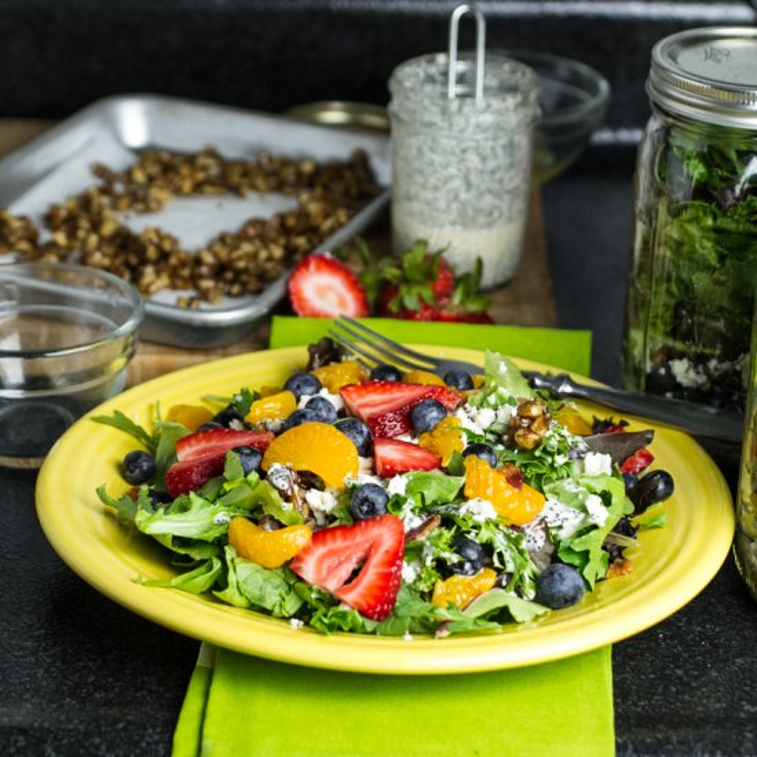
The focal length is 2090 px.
[request] How far should the jaws open to grab the glass jar of dressing at <464, 156>?
[reply] About 70 mm.
[request] Can u tell how long the glass jar of dressing at <464, 156> is
[reply] About 142 mm.
[request] What depth does the camera see the mixed salad greens at <387, 497> at?
[reply] About 799 mm.
[request] What's the straight distance from the silver fork at <548, 383> over to the mixed salad greens at <387, 497>?
[reply] About 144 mm.
[request] What length does the silver fork at <548, 383> have?
[reply] About 184 mm.
